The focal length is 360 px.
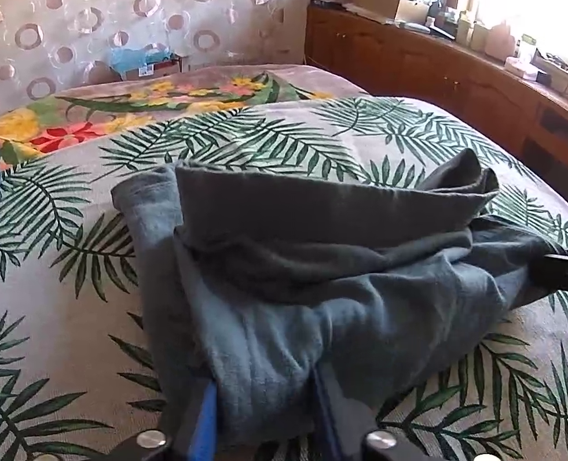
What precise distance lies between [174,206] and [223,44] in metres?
1.926

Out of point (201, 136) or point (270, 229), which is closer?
point (270, 229)

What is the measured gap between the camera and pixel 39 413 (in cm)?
11.0

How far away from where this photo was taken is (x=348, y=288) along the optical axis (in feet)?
0.417

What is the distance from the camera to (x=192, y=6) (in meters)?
1.593

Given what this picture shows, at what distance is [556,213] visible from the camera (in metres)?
0.273

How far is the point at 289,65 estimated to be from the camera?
1396mm

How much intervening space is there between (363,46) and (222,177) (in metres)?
1.835

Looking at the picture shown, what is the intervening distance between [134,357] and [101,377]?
0.018 meters

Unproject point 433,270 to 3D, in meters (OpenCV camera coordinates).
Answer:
(0.059, 0.014, 0.133)

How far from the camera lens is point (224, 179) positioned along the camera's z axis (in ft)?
0.422

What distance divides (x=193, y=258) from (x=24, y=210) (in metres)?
0.173

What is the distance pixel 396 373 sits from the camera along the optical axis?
0.122 meters

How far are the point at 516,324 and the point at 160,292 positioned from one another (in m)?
0.187

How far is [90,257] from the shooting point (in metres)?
0.180

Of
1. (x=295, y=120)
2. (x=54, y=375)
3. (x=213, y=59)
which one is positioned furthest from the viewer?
(x=213, y=59)

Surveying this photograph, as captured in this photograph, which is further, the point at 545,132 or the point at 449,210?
the point at 545,132

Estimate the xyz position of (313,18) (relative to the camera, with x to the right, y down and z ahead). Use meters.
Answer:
(0.187, -1.281, 1.880)

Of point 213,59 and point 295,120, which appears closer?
point 295,120

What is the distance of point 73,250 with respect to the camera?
0.183m

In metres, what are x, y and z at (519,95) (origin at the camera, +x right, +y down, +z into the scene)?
(0.853, -0.530, 1.039)

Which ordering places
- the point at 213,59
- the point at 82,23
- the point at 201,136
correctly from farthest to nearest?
the point at 213,59 > the point at 82,23 > the point at 201,136

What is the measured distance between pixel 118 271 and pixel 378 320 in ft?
0.434
